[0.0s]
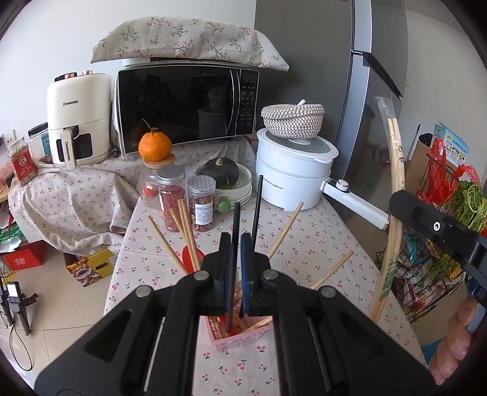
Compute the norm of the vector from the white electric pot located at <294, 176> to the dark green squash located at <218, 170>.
18.8 centimetres
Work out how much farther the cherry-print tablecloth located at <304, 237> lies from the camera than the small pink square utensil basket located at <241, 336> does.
27.1 centimetres
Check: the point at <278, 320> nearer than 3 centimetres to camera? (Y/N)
N
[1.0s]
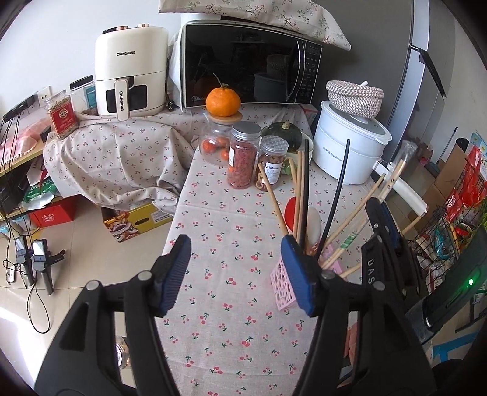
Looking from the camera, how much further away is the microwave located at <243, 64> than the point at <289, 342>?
22.9 centimetres
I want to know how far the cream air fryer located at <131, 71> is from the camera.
37.6 centimetres
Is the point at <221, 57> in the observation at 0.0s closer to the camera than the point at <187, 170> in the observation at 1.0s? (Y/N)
Y
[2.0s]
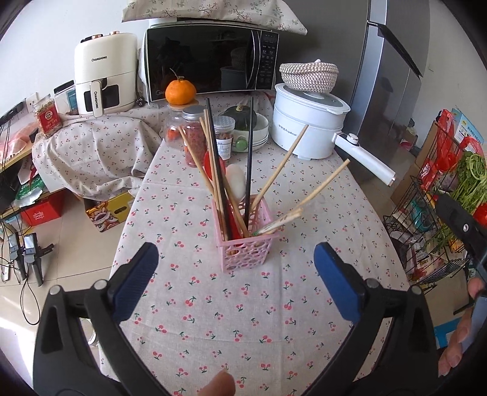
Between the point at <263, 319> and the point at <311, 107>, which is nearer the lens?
The point at <263, 319>
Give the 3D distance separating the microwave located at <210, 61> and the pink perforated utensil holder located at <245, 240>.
54.6 centimetres
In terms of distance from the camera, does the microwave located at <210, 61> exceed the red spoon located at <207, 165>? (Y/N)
Y
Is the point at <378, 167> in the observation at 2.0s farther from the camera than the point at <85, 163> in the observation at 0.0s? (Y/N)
N
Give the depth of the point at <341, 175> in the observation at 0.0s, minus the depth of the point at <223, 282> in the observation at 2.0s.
31.3 centimetres
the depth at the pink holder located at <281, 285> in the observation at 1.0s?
23.8 centimetres
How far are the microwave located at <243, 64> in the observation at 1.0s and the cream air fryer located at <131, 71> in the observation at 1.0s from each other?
31.5 centimetres
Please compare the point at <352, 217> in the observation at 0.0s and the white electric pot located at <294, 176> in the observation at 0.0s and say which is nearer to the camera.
The white electric pot located at <294, 176> in the observation at 0.0s
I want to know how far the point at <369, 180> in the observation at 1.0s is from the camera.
51.0 centimetres
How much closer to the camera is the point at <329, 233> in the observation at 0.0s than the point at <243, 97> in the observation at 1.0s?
7.3 centimetres
